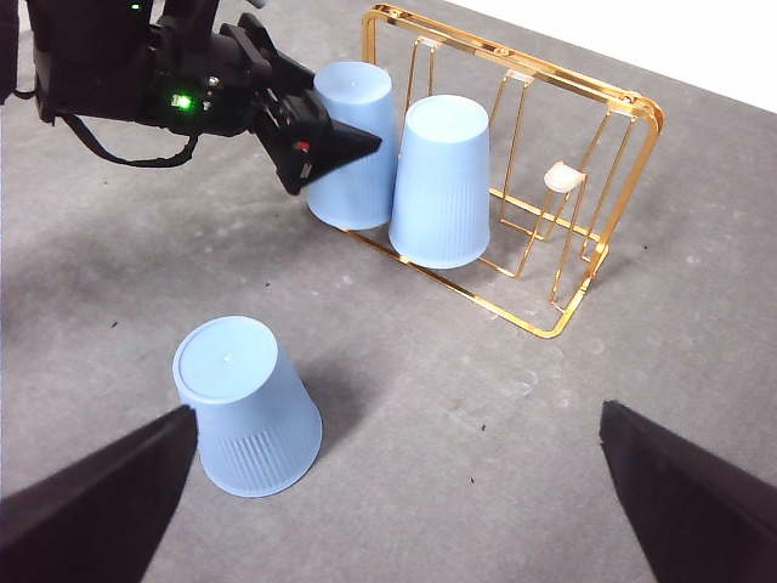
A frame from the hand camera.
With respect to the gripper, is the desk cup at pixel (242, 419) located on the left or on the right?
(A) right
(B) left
(B) left
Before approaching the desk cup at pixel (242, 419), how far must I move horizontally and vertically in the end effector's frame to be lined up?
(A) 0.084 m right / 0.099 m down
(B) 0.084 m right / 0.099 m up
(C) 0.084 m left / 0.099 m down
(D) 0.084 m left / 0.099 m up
(C) 0.084 m left / 0.099 m down
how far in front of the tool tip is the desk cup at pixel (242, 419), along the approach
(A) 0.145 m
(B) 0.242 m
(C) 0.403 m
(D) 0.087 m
(A) 0.145 m
